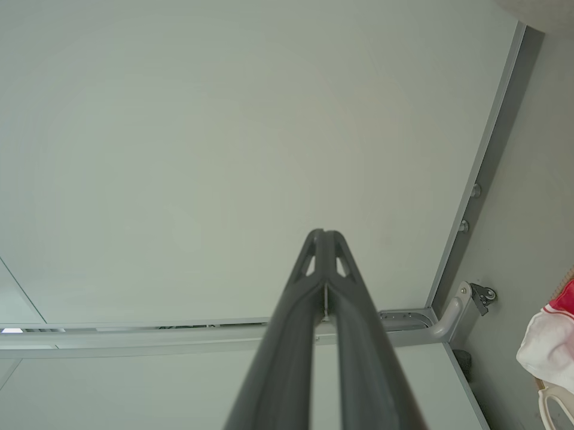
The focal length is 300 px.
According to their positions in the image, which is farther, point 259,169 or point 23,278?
point 23,278

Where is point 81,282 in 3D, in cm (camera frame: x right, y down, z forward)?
(-54.8, 18.2, 82.4)

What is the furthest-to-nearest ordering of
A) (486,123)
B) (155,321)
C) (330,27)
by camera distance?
1. (155,321)
2. (486,123)
3. (330,27)

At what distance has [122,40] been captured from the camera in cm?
53.0

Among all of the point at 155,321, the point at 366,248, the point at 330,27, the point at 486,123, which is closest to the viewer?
the point at 330,27

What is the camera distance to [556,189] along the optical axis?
50.0cm

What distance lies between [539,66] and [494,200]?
307 mm

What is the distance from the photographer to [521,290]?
0.59m

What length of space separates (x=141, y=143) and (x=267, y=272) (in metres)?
0.44

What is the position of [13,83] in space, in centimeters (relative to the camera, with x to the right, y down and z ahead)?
(-50.5, -24.3, 56.2)

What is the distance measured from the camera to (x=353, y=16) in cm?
50.7

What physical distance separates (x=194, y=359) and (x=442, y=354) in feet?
2.18

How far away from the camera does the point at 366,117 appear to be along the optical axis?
600 mm

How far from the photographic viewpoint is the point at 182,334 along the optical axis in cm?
85.3

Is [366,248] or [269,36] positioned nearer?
[269,36]

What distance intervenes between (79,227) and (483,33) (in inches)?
37.87

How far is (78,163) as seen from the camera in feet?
2.12

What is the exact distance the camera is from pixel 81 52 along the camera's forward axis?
0.54m

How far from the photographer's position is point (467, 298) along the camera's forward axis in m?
0.69

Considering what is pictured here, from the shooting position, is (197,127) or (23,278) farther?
(23,278)

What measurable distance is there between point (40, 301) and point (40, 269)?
129 millimetres

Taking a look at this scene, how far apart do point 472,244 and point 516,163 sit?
26.7 cm

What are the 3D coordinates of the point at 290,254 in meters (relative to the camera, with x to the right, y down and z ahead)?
(0.012, 0.107, 0.787)
